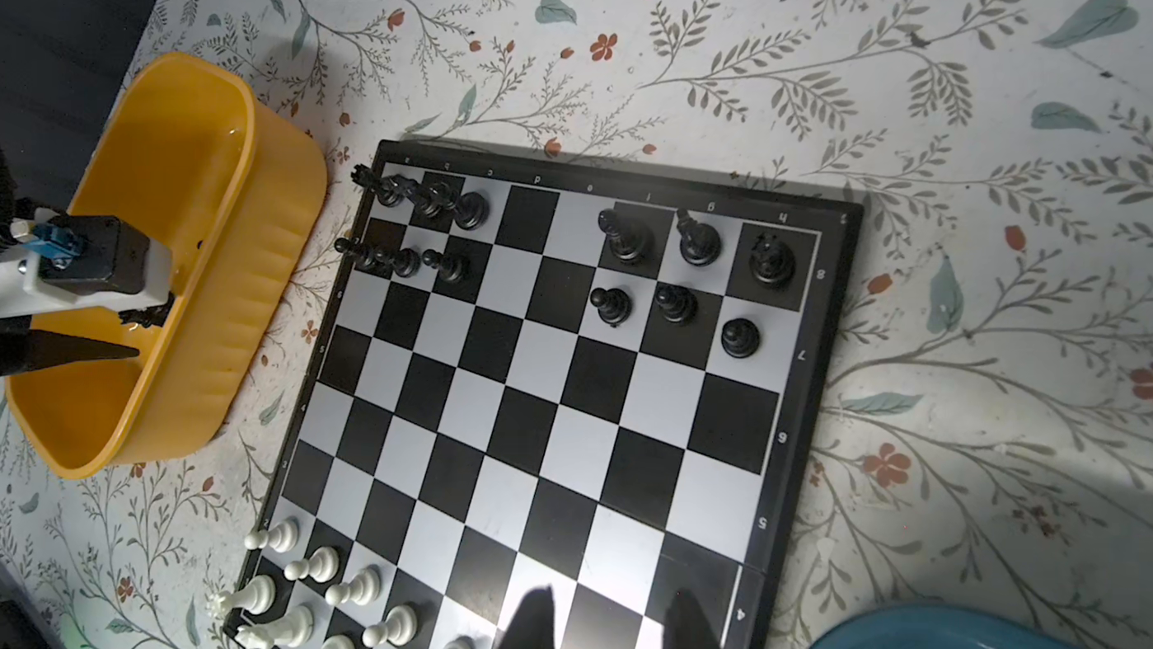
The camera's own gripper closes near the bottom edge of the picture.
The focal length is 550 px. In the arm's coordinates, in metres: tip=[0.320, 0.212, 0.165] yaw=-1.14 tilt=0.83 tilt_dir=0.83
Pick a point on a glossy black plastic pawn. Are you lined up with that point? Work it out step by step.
Glossy black plastic pawn: pixel (739, 332)
Going straight down, the gripper lands at: (742, 538)
Error right in the picture ≈ 0.008 m
Error up in the picture ≈ 0.072 m
Picture right, in the arm's axes = (cos(yaw), sin(yaw)) = (cos(-1.14), sin(-1.14)) = (0.418, -0.909)
Picture up, in the arm's axes = (-sin(yaw), cos(yaw)) = (0.909, 0.418)
Move = error right × picture right + error up × picture up = 0.008 × (0.418, -0.909) + 0.072 × (0.909, 0.418) = (0.069, 0.023) m
Target = tip + move = (0.320, 0.212) + (0.069, 0.023) = (0.389, 0.235) m
Length of the move = √(0.069² + 0.023²) = 0.073 m
Lined up (within 0.02 m)? 0.073 ≥ 0.02, so no
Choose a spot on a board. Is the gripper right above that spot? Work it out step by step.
Board: pixel (514, 446)
Going straight down, the gripper lands at: (742, 538)
Error right in the picture ≈ -0.105 m
Error up in the picture ≈ 0.036 m
Picture right, in the arm's axes = (cos(yaw), sin(yaw)) = (cos(-1.14), sin(-1.14)) = (0.418, -0.909)
Picture up, in the arm's axes = (-sin(yaw), cos(yaw)) = (0.909, 0.418)
Move = error right × picture right + error up × picture up = -0.105 × (0.418, -0.909) + 0.036 × (0.909, 0.418) = (-0.011, 0.110) m
Target = tip + move = (0.320, 0.212) + (-0.011, 0.110) = (0.309, 0.322) m
Length of the move = √((-0.011)² + 0.110²) = 0.111 m
Lined up (within 0.02 m)? 0.111 ≥ 0.02, so no
